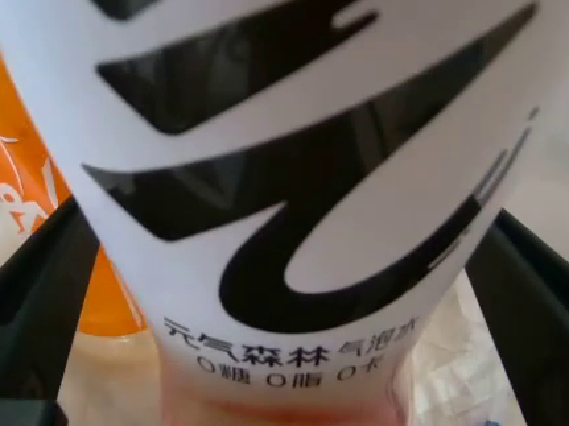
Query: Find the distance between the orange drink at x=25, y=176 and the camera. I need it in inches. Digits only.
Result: 4
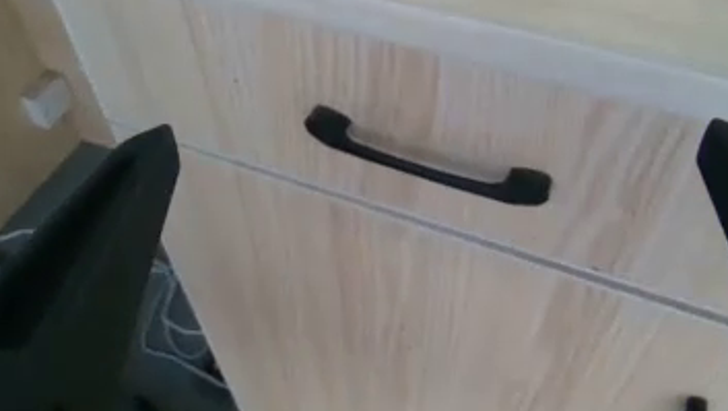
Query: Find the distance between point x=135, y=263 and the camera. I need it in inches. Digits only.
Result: 4
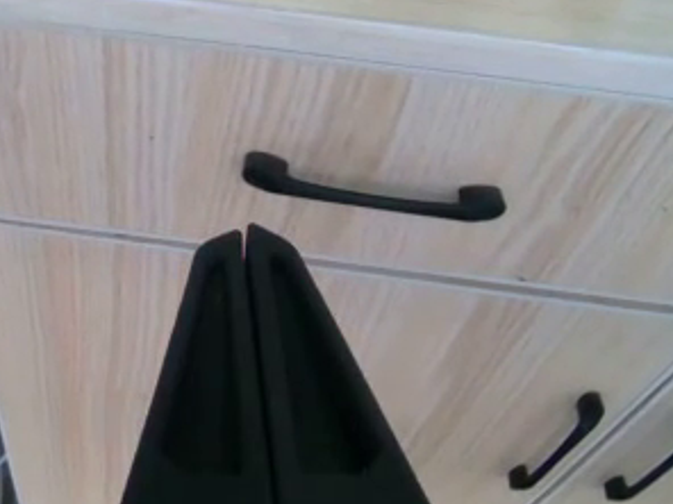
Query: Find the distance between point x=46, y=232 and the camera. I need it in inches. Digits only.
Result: 15
